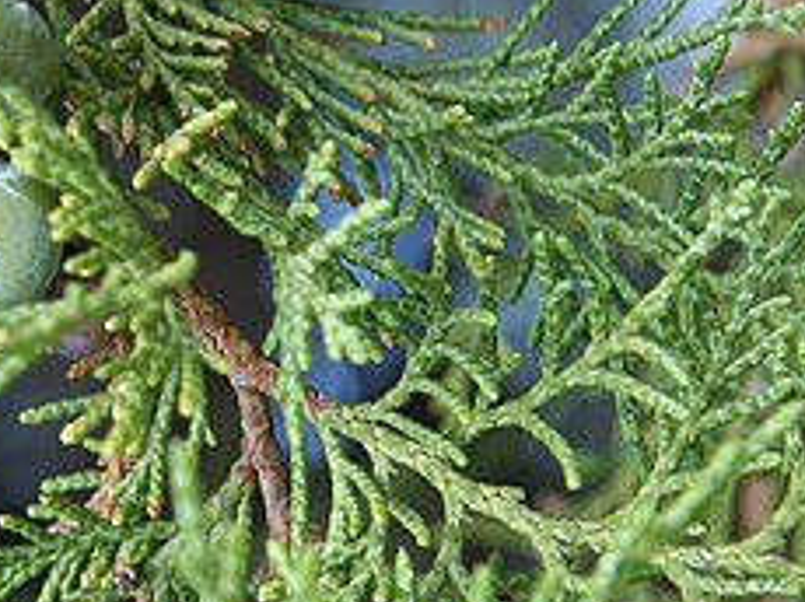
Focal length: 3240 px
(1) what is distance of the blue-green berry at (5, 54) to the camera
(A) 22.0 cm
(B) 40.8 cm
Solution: A
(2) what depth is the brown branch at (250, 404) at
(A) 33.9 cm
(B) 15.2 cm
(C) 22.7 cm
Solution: C
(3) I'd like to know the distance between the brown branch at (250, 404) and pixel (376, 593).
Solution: 1.6 cm
